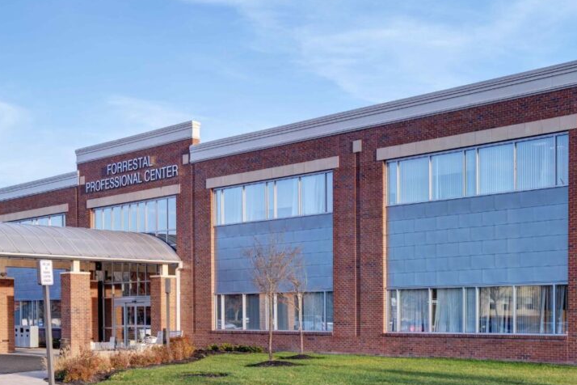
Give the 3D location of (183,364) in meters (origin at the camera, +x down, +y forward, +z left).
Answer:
(5.27, 30.39, 3.19)

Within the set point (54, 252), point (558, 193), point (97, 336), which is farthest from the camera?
point (97, 336)

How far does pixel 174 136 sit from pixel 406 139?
15.1 meters

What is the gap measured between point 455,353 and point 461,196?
17.0ft

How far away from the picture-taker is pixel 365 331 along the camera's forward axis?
35.2m

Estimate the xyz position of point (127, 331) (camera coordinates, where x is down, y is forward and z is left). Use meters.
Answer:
(6.67, 47.96, 7.70)

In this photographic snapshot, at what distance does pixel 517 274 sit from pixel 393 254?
561 centimetres

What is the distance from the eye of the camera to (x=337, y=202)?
36667 millimetres

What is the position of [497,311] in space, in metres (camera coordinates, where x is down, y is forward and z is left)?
(3.85, 30.74, -6.73)

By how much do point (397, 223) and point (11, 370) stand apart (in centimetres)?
1352

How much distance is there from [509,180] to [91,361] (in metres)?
13.8

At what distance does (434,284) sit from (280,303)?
8.63 m

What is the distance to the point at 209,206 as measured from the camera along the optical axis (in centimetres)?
4369

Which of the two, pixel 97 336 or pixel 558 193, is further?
pixel 97 336

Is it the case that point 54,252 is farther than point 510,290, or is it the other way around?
point 54,252

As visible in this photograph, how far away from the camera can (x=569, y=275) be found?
28.4m

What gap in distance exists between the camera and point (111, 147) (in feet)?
163

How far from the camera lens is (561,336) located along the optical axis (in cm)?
2851

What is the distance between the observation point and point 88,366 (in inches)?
1032

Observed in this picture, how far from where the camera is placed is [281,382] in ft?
77.7

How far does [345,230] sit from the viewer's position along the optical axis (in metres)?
36.2

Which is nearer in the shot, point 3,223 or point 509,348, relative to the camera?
point 509,348

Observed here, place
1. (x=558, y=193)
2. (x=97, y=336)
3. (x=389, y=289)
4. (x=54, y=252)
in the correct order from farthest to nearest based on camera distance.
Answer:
(x=97, y=336), (x=54, y=252), (x=389, y=289), (x=558, y=193)
